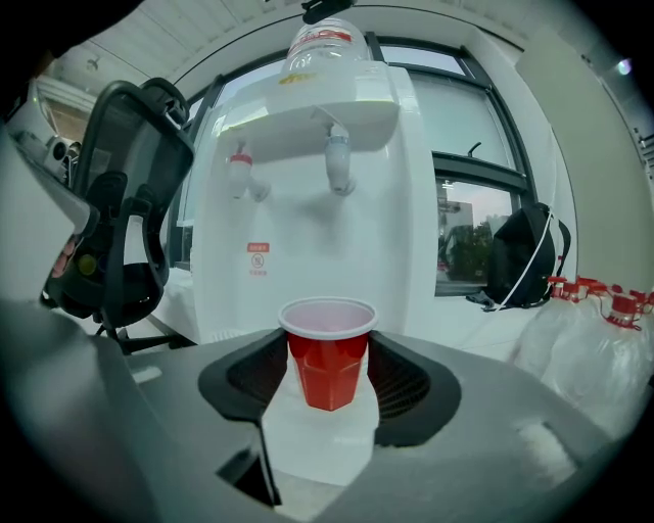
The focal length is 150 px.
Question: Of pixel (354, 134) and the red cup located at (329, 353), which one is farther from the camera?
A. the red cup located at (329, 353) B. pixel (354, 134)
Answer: B. pixel (354, 134)

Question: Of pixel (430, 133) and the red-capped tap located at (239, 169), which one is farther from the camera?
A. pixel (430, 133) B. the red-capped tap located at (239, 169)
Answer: A. pixel (430, 133)

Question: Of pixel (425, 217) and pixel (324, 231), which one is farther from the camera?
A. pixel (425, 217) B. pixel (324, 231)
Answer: B. pixel (324, 231)

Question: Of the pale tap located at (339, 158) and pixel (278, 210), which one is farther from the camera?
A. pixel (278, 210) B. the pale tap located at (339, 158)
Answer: A. pixel (278, 210)

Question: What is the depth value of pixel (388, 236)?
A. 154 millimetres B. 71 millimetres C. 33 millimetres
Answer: A. 154 millimetres

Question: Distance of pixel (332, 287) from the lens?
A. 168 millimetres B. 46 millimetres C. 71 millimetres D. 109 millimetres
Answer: A. 168 millimetres

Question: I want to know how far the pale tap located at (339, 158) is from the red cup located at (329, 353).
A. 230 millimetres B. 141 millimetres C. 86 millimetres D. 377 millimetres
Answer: B. 141 millimetres

